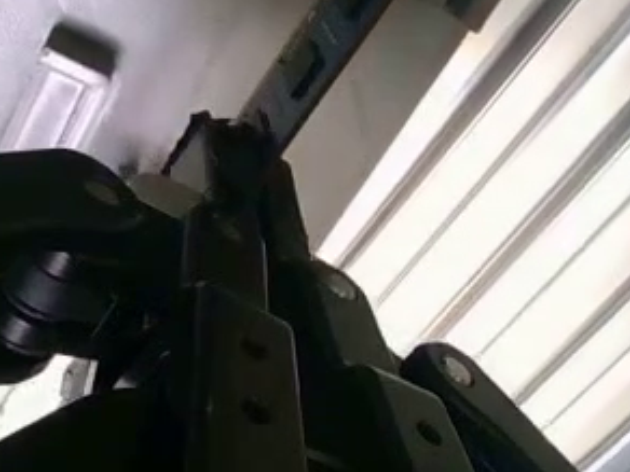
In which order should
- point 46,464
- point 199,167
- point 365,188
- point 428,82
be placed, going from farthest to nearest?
point 365,188 → point 428,82 → point 199,167 → point 46,464

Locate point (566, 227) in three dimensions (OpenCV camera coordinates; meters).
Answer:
(0.070, -0.003, 0.253)

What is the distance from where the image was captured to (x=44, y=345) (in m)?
0.10

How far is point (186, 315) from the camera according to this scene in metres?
0.10

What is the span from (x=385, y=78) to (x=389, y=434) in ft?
0.46

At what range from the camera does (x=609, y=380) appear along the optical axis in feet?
0.94

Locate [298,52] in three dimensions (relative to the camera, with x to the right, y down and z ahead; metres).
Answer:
(-0.003, -0.032, 0.151)

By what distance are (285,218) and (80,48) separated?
0.09 m

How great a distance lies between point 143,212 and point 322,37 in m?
0.05

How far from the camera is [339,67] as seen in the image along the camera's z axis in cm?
14.1

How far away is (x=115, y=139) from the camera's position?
0.21 m

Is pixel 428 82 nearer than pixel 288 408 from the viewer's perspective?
No

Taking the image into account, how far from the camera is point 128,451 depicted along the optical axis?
3.13 inches

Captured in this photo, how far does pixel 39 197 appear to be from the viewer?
0.333 ft

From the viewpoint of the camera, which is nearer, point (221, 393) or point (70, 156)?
point (221, 393)

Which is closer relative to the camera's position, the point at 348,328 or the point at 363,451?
the point at 363,451

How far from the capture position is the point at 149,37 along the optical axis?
20.0 cm

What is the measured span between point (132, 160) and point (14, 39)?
0.04 meters

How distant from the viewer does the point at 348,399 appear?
98mm

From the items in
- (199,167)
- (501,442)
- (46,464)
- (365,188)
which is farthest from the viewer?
(365,188)

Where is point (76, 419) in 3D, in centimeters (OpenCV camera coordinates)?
(-2.3, 1.8, 8.0)

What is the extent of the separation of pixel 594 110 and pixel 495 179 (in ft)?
0.10

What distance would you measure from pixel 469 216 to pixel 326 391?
0.15m
